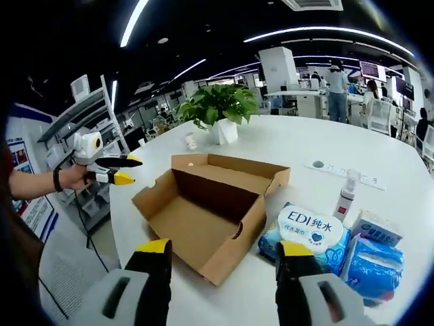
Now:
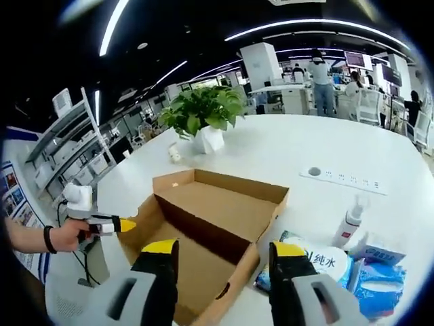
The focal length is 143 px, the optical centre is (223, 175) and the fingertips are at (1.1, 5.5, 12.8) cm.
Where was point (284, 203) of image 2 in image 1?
[286, 176]
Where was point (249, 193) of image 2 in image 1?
[256, 173]
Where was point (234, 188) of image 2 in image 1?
[244, 170]
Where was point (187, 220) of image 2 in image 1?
[199, 191]
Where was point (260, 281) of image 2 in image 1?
[264, 242]
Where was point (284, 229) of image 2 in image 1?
[287, 201]
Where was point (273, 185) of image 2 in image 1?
[277, 165]
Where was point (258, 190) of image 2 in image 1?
[263, 170]
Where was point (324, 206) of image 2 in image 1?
[324, 190]
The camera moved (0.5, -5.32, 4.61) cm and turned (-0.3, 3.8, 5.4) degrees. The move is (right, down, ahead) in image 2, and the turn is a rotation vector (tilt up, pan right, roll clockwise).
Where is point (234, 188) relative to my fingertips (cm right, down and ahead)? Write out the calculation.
Match in image 1: (244, 170)
Lens distortion: small
Corrected for the turn = (244, 170) rotated by (0.3, -3.8, -5.4) degrees = (234, 168)
Parallax in y = 168 - 188 = -20 px
Pixels from centre = 168 - 175 = -7 px
Depth = (focal length * move down - pixels from centre * move ahead) / parallax = (143 * (-5.32) - (-7) * 4.61) / (-20) = (-760.76 - (-32.27)) / (-20) = -728.49 / (-20) = 36.4 cm
Right of the camera = (x - centre x) * depth / focal length = (234 - 223) * 36.4 / 143 = 2.8 cm
Down from the camera = (y - centre y) * depth / focal length = (188 - 175) * 36.4 / 143 = 3.3 cm
Offset = (right, down, depth) - fingertips = (2.8, 3.3, 36.4) - (1.1, 5.5, 12.8) = (1.7, -2.2, 23.6) cm
Between the fingers? no
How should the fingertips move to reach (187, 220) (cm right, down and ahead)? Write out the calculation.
Match in image 1: (199, 191)
Lens distortion: too large to triangulate
Estimated depth: about 28.5 cm
Right of the camera: about -7.6 cm
Down from the camera: about 9.5 cm
Offset = (right, down, depth) - fingertips = (-7.6, 9.5, 28.5) - (1.1, 5.5, 12.8) = (-8.7, 4.0, 15.7) cm
Between the fingers? no
